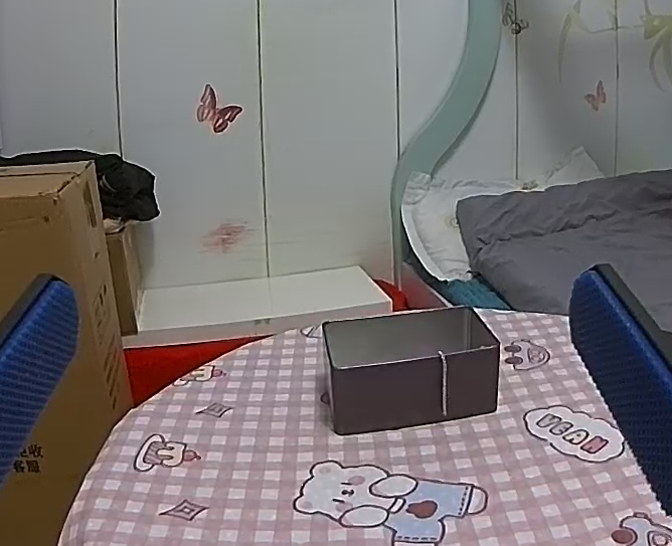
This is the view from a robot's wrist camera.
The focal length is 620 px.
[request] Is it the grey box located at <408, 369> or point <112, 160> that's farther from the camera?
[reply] point <112, 160>
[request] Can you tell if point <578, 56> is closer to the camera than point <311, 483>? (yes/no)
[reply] no
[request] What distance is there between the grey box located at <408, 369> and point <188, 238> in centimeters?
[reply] Looks like 131 centimetres.
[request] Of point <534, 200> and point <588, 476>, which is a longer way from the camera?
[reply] I'd go with point <534, 200>.
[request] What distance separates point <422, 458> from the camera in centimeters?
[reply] Depth: 48 centimetres.
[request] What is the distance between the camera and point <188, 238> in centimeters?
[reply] Approximately 171 centimetres.
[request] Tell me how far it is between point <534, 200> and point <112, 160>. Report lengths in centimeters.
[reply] Looks like 107 centimetres.
